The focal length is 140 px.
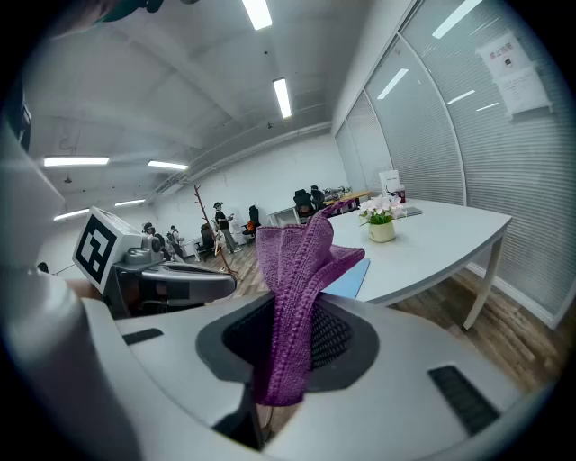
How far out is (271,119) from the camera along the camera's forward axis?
3028 millimetres

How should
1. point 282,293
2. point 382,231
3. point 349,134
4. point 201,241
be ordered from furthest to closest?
point 201,241
point 349,134
point 382,231
point 282,293

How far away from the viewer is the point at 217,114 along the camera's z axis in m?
2.44

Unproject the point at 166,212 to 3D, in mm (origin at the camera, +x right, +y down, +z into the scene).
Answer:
(-5312, -636, 4718)

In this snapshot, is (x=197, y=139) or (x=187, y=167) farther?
(x=187, y=167)

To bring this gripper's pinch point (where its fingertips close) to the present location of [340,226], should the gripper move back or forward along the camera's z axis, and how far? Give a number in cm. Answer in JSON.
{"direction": "forward", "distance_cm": 78.3}

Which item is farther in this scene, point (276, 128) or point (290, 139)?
point (290, 139)

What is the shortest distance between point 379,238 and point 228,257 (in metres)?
4.03

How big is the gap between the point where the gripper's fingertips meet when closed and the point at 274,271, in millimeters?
19

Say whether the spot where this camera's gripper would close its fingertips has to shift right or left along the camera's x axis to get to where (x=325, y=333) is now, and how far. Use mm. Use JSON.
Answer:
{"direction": "right", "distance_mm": 29}

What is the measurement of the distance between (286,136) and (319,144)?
105.2 centimetres

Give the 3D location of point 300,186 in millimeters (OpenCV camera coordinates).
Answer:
(323, -1284, 4185)

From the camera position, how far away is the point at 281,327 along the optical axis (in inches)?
3.33

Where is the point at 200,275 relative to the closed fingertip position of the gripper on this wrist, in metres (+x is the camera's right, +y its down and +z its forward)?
(-0.091, 0.000, 0.022)

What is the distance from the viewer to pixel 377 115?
1.40 meters

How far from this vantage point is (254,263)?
280.4 centimetres

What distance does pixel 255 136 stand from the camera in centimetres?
354.6

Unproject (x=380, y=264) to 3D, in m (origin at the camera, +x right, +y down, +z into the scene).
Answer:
(0.290, 0.118, 0.385)

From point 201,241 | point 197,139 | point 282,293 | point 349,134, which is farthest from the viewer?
point 201,241

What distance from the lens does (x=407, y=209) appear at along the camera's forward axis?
28.53 inches

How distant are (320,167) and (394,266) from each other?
4.14 meters

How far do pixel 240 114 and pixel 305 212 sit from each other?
10.391 ft

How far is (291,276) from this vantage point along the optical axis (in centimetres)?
9.5

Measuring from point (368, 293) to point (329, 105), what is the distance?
4.18 metres

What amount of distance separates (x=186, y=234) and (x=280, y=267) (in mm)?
6144

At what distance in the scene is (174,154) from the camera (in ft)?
10.19

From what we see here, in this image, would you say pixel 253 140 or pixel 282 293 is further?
pixel 253 140
